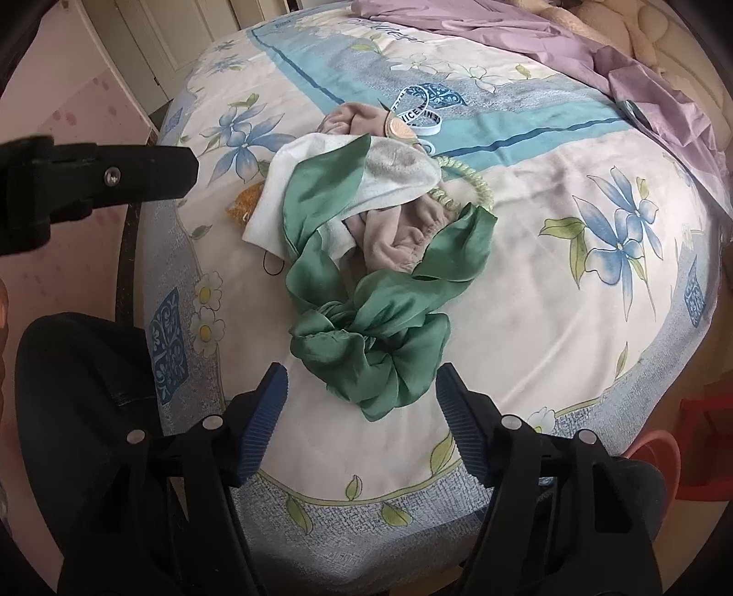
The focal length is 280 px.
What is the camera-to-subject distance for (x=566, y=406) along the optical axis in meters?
0.158

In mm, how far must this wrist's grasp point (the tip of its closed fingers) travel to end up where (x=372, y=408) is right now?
21

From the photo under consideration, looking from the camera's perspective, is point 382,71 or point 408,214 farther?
point 382,71

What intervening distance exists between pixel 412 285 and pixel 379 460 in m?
0.109

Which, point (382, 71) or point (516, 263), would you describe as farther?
point (382, 71)

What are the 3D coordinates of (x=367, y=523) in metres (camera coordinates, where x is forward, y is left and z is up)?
(0.149, -0.005, -0.157)

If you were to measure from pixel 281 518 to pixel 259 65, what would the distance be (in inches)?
29.98

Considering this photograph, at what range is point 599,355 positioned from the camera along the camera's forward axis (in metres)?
0.157

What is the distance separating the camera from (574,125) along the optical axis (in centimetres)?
26.7

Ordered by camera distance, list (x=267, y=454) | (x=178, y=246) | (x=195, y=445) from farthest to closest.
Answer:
(x=178, y=246), (x=267, y=454), (x=195, y=445)

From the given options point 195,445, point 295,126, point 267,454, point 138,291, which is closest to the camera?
point 195,445

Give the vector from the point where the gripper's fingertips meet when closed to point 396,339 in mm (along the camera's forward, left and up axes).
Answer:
(12, -17, 15)

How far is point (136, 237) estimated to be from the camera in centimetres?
87.0

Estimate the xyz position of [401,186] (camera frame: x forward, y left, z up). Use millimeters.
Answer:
(184, -28, 76)

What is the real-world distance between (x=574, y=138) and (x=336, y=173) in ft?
1.094

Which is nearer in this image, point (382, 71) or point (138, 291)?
point (382, 71)

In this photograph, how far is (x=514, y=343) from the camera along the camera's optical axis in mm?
159

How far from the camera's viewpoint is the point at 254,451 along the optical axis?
0.243 feet

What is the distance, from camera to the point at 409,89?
319 millimetres

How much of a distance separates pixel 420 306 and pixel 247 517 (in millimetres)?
205

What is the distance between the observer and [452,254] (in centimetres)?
17.7

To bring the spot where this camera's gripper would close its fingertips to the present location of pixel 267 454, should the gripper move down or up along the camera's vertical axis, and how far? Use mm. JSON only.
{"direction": "down", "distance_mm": 70}

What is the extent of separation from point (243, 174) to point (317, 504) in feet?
1.053

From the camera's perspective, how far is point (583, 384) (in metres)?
0.157

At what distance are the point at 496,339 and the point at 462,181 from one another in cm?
14.1

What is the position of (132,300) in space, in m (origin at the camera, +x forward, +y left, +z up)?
(0.745, 0.790, -0.016)

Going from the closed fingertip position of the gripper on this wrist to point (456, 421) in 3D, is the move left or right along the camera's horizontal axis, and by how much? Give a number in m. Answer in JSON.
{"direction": "right", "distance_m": 0.034}
